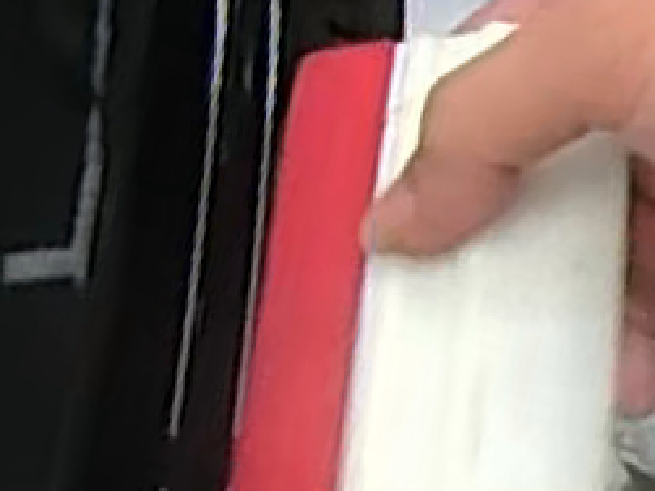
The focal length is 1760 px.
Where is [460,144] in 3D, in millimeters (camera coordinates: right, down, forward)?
(23, -17, 303)

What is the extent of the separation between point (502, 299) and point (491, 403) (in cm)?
1.9

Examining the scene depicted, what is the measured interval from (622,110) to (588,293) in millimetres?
38

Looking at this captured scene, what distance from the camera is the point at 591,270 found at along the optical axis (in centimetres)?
31.2

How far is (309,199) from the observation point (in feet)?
1.12

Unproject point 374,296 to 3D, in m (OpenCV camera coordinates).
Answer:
(0.009, 0.009, 0.326)

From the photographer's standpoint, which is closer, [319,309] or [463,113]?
[463,113]

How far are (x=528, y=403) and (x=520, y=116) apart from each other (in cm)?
5.0

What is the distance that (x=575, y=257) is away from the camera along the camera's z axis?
313 mm

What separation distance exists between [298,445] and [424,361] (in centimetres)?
2.8

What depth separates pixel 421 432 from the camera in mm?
312

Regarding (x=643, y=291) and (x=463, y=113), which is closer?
(x=463, y=113)

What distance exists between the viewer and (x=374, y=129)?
1.129ft

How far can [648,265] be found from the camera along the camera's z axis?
336 mm

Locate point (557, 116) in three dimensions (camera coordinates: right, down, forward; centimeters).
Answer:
(3.9, -2.2, 29.5)

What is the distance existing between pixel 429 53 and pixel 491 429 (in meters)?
0.08

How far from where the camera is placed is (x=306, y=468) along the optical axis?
32.2 cm

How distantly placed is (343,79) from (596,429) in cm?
9.5

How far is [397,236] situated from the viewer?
32.2 centimetres

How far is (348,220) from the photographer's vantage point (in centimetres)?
33.5
